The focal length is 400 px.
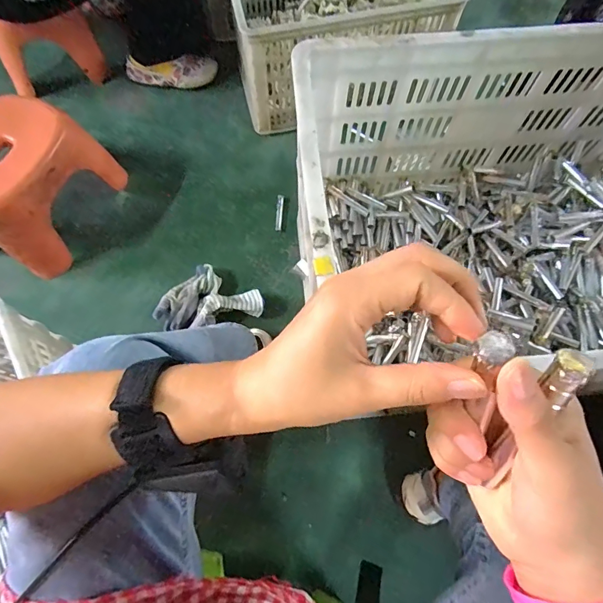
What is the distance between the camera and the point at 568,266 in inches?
29.79

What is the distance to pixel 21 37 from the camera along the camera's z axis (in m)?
0.926

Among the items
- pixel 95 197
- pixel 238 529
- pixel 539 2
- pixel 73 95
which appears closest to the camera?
pixel 238 529

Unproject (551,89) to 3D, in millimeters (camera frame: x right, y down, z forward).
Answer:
(389, -330, 626)

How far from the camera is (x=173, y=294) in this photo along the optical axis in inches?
32.24

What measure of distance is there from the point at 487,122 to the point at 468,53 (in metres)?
0.153

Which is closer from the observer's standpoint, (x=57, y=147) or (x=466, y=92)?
(x=466, y=92)

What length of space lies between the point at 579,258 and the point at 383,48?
1.724 ft

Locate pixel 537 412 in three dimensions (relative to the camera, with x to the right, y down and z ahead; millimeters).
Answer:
(99, 46, 168)

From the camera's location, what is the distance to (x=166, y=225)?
0.916 m

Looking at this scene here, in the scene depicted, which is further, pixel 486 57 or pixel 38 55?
pixel 38 55

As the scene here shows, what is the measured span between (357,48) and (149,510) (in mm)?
578

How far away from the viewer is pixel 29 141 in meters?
0.746

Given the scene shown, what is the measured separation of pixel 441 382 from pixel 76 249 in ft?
2.917

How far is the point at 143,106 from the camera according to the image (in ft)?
3.313

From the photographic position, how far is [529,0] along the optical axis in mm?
1125

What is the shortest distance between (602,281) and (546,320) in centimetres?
19.5

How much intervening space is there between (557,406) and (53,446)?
268mm

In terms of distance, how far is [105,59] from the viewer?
1.009m

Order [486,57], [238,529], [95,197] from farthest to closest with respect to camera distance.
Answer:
1. [95,197]
2. [238,529]
3. [486,57]

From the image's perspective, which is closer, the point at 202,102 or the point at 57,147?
the point at 57,147

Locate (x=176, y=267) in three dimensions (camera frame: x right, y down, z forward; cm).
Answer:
(-27.2, -7.5, 87.6)

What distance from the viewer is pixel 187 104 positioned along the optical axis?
39.74 inches
